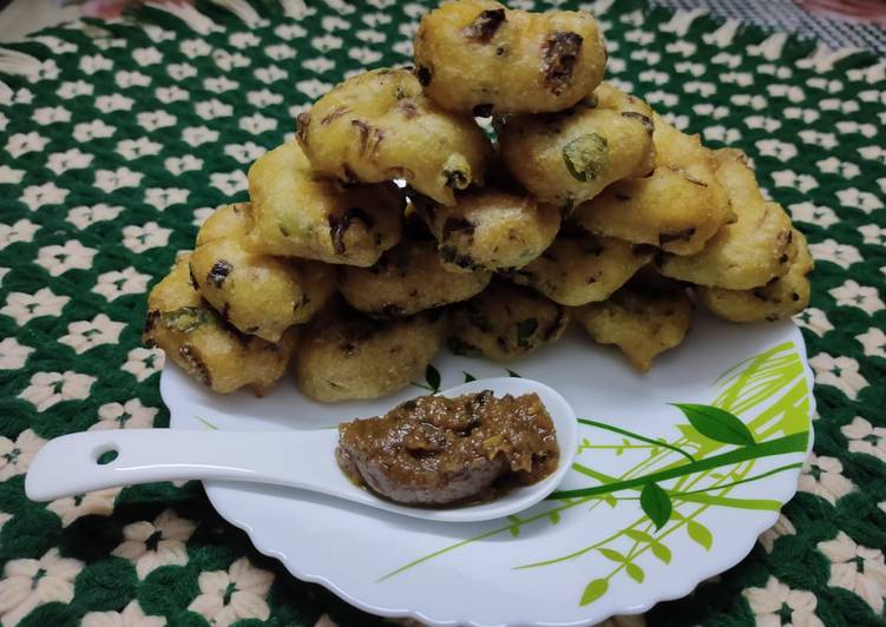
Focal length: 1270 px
physical length of the fritter with green chilli piece at [393, 137]:
4.8 cm.
the brown ginger garlic chutney maximum length:
5.4 cm.
the white ceramic spoon size along longest axis:
13.4 cm.
the brown ginger garlic chutney z distance from camera:
31.5 cm.
